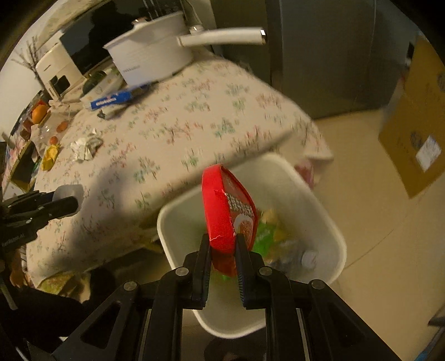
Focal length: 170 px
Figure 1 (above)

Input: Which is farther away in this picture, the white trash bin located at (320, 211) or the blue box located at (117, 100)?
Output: Probably the blue box.
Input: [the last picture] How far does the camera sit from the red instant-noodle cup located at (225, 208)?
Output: I'd estimate 4.4 in.
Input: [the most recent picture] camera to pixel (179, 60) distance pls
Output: Looks like 13.0 in.
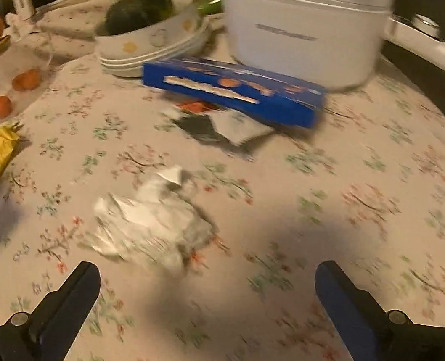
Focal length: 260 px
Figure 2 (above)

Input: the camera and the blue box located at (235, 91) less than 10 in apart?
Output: yes
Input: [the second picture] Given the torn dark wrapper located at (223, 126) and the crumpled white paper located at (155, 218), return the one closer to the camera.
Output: The closer one is the crumpled white paper.
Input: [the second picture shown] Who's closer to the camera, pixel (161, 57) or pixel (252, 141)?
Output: Pretty sure it's pixel (252, 141).
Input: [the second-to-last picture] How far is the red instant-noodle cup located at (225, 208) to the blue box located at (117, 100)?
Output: That's roughly 15.2 in.
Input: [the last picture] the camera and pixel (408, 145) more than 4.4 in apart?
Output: yes
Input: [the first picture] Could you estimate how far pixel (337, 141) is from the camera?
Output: Looks like 21.6 in.
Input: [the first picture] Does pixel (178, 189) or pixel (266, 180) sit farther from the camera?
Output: Looks like pixel (266, 180).
